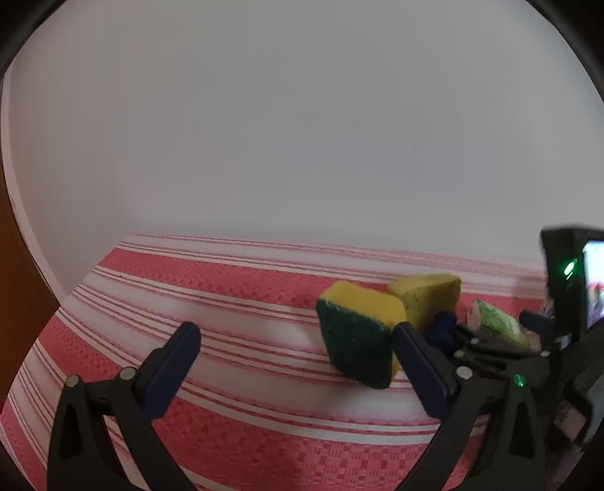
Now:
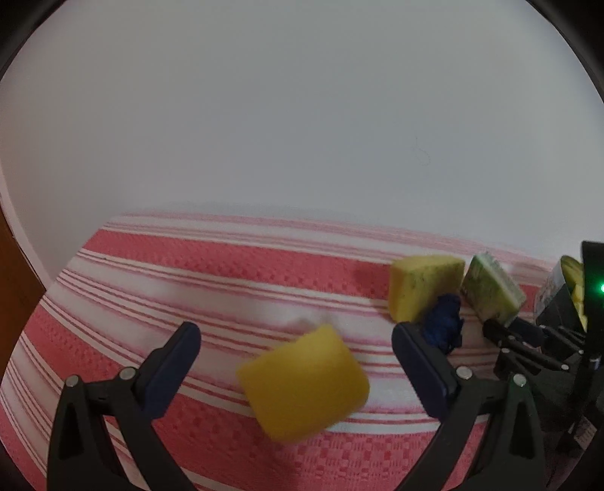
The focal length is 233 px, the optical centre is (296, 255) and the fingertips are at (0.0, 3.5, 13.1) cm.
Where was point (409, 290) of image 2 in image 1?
[404, 310]
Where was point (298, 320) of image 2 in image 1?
[303, 338]
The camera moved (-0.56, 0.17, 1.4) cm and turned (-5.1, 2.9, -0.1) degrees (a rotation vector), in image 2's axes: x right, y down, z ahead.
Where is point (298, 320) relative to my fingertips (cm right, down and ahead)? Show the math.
In image 1: (303, 338)
Lens distortion: small
Corrected for the turn = (303, 338) rotated by (5.1, -2.9, 0.1) degrees = (291, 315)
Parallax in x = 291 - 298 = -7 px, too small to triangulate
Depth ≈ 17.5 cm
Right of the camera = (x - centre x) · depth / focal length = (298 - 296) · 17.5 / 233 = 0.2 cm
Down from the camera = (y - centre y) · depth / focal length = (320 - 255) · 17.5 / 233 = 4.9 cm
From the fingertips = (right, down, depth) - fingertips = (0.2, 4.9, 17.5) - (0.0, 3.5, 13.1) = (0.2, 1.4, 4.4) cm
Is that point where the fingertips would close? no
